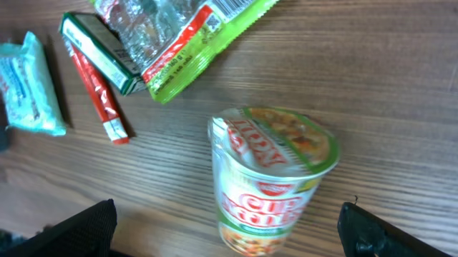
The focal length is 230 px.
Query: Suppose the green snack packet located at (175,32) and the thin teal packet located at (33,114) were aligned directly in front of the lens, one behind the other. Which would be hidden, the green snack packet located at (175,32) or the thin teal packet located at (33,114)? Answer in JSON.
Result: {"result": "the thin teal packet"}
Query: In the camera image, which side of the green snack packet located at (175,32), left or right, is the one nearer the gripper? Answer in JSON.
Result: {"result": "right"}
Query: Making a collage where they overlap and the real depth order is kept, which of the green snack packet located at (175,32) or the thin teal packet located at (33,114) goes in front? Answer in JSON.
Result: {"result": "the green snack packet"}
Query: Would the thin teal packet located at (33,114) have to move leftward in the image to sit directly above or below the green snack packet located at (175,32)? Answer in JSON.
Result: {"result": "no"}
